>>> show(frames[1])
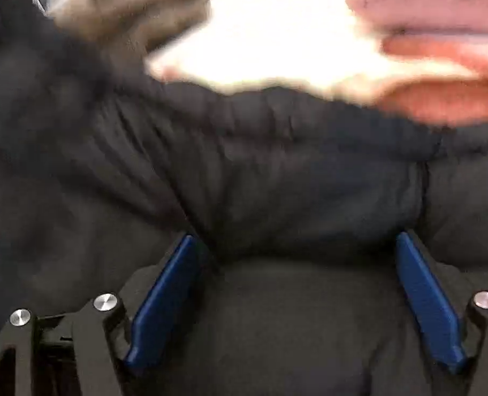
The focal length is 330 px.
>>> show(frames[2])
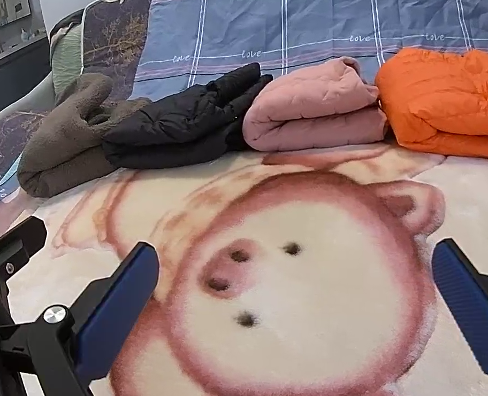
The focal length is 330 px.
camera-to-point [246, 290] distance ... 30.9 centimetres
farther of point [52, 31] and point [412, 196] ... point [52, 31]
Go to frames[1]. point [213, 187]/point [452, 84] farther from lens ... point [452, 84]
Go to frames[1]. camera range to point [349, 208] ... 11.5 centimetres
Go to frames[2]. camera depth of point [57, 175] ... 57.2 centimetres
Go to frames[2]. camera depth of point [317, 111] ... 45.9 centimetres
